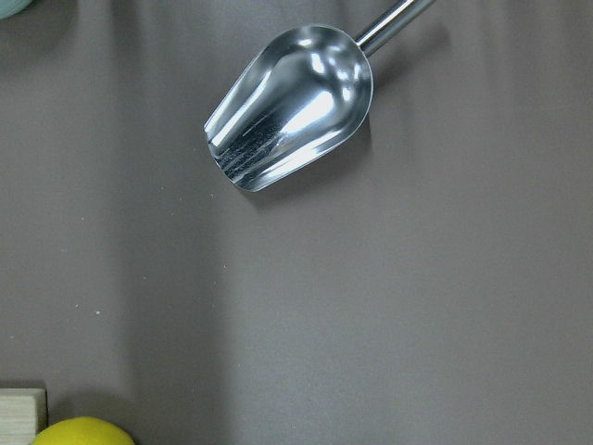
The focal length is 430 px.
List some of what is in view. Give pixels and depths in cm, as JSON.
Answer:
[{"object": "metal scoop", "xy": [292, 107], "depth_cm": 33.8}]

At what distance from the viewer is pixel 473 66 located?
0.37 m

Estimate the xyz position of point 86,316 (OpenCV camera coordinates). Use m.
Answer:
(-0.185, 0.084, 0.375)

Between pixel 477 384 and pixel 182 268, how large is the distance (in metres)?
0.27

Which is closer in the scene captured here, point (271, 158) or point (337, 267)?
point (271, 158)

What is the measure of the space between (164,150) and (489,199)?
284 mm

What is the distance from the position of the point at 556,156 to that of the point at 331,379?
273 mm

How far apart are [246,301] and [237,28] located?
237 millimetres

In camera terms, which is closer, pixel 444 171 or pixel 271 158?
pixel 271 158

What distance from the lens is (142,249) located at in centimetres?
37.4

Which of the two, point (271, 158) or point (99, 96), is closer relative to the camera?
point (271, 158)

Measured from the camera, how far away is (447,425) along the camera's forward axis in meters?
0.37

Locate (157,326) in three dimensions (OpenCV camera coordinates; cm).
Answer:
(-12.2, 9.2, 37.4)

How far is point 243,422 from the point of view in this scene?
37.4 cm

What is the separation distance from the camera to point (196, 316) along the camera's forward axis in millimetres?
374

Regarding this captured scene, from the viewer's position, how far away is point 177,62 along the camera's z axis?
1.219ft

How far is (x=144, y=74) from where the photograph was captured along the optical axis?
372mm

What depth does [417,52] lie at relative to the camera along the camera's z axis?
0.37 metres
